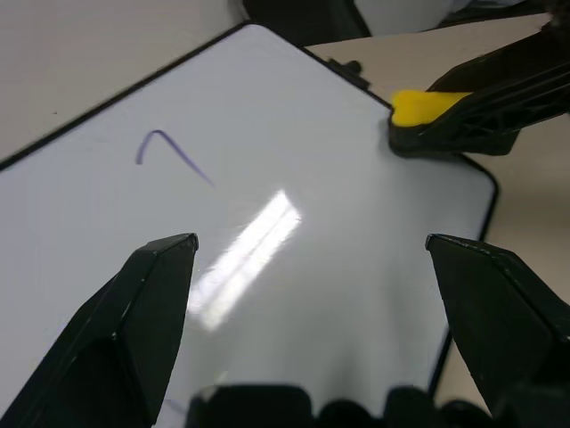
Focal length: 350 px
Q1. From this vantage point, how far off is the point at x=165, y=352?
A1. ~3.0 inches

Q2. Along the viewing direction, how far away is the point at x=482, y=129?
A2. ~6.4 inches

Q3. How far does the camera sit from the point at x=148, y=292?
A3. ~2.7 inches

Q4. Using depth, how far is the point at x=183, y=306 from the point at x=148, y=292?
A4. ~0.9 inches

